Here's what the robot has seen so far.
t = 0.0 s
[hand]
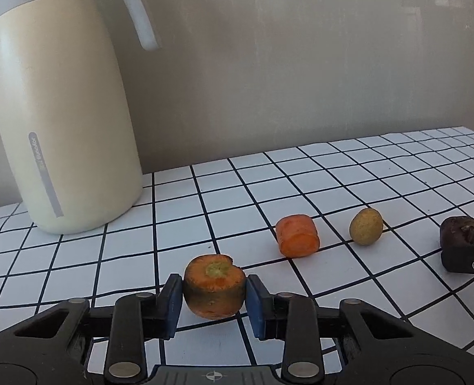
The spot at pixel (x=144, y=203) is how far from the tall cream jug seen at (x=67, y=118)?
It's about 11.8 cm.
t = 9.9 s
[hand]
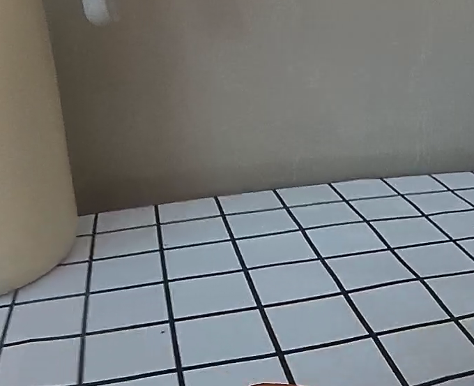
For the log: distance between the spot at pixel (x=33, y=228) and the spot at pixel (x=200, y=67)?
Around 18.3 cm.
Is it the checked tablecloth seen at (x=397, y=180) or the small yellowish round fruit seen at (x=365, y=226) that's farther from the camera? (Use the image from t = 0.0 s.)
The farther one is the checked tablecloth.
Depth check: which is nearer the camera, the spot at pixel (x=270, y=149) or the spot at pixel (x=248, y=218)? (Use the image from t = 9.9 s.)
The spot at pixel (x=248, y=218) is closer.
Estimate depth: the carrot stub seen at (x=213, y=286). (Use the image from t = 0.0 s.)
It's 14.0 cm away.
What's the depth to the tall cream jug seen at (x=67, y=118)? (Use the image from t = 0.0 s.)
Around 21.6 cm.
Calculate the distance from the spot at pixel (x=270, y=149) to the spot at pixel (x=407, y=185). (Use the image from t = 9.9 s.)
They're about 12.0 cm apart.
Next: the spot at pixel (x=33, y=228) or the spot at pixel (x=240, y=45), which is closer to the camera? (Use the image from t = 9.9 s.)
Going with the spot at pixel (x=33, y=228).
